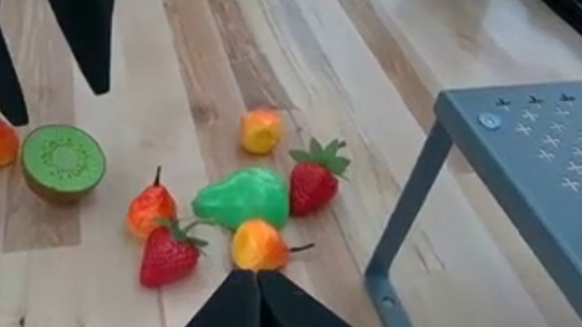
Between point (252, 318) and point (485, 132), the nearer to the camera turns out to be point (252, 318).
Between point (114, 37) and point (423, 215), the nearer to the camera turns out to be point (423, 215).
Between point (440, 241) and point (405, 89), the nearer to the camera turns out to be point (440, 241).
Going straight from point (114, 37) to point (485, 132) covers 35.6 cm.
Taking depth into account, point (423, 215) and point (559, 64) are 26.5 cm apart.
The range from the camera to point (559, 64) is 58.2 cm.
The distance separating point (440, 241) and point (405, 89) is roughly 16.5 cm.
